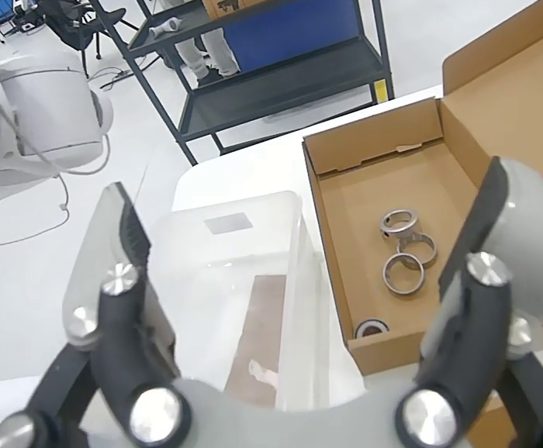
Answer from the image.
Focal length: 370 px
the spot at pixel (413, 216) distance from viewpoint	45.2 centimeters
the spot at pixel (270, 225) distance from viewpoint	48.9 centimeters
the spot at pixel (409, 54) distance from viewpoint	201.1 centimeters
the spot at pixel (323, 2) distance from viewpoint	144.9 centimeters
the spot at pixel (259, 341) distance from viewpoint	44.8 centimeters
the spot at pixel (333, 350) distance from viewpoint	41.3 centimeters
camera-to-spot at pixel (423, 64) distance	189.3 centimeters
